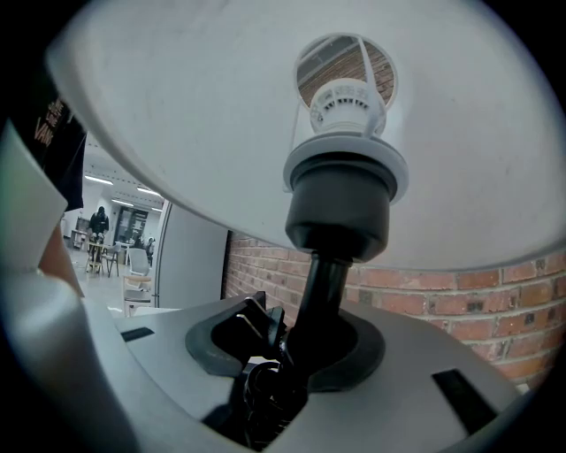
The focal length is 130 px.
Estimate the camera's range to the black stem located at x=320, y=287. 6.5 centimetres
So how far away from us is the spot at x=195, y=277 in this picture? 88.5 centimetres
Give the depth of the spot at x=211, y=226 relative to the camera. 102.7 centimetres
The spot at x=206, y=256 is how far from the camera? 96.5 centimetres
In this picture, how far from the camera is the spot at x=178, y=223? 84.7 centimetres
